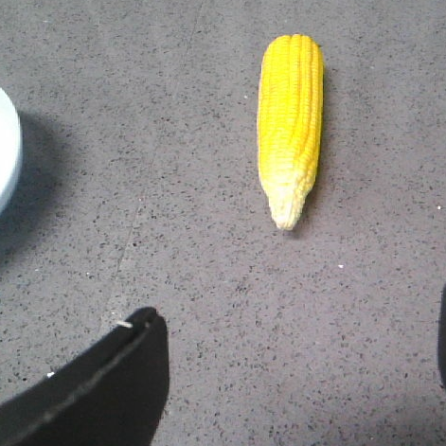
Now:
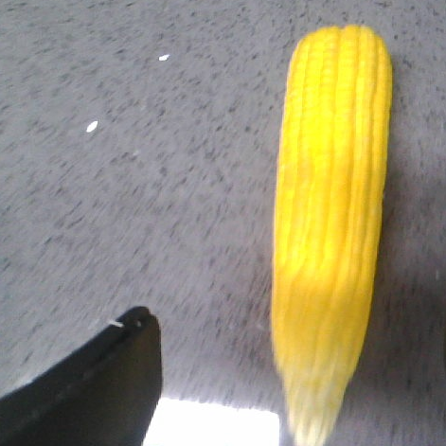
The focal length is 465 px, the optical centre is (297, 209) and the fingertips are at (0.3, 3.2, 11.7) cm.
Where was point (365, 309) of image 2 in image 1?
[315, 151]
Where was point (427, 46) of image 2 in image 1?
[346, 62]
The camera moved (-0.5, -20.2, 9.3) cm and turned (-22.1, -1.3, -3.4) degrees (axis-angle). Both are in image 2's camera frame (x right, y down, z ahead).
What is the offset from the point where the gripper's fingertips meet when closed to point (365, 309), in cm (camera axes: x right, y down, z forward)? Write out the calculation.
Same point in image 1: (315, 151)
Lens distortion: small
Without the rotation = (315, 151) rotated by (22.1, 1.3, 3.4) degrees = (339, -49)
Shift in y = -49 - 309 = -358 px
Pixels from centre = -49 - 209 = -258 px
Depth = (focal length * move down - pixels from centre * move ahead) / shift = (465 * (-20.2) - (-258) * 9.3) / (-358) = (-9393 - (-2399.4)) / (-358) = -6993.6 / (-358) = 19.5 cm
Right of the camera = (x - centre x) * depth / focal length = (365 - 297) * 19.5 / 465 = 2.9 cm
Down from the camera = (y - centre y) * depth / focal length = (309 - 209) * 19.5 / 465 = 4.2 cm
From the fingertips = (right, down, depth) - fingertips = (2.9, 4.2, 19.5) - (0.3, 3.2, 11.7) = (2.6, 1.0, 7.8) cm
Would closing now pinch that exact spot? no
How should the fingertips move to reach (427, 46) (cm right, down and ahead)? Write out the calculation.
Same point in image 1: (346, 62)
Lens distortion: small
Without the rotation = (346, 62) rotated by (22.1, 1.3, 3.4) degrees = (387, -172)
Shift in y = -172 - 46 = -218 px
Pixels from centre = -172 - 209 = -381 px
Depth = (focal length * move down - pixels from centre * move ahead) / shift = (465 * (-20.2) - (-381) * 9.3) / (-218) = (-9393 - (-3543.3)) / (-218) = -5849.7 / (-218) = 26.8 cm
Right of the camera = (x - centre x) * depth / focal length = (427 - 297) * 26.8 / 465 = 7.5 cm
Down from the camera = (y - centre y) * depth / focal length = (46 - 209) * 26.8 / 465 = -9.4 cm
From the fingertips = (right, down, depth) - fingertips = (7.5, -9.4, 26.8) - (0.3, 3.2, 11.7) = (7.2, -12.6, 15.1) cm
Would closing now pinch that exact spot? no
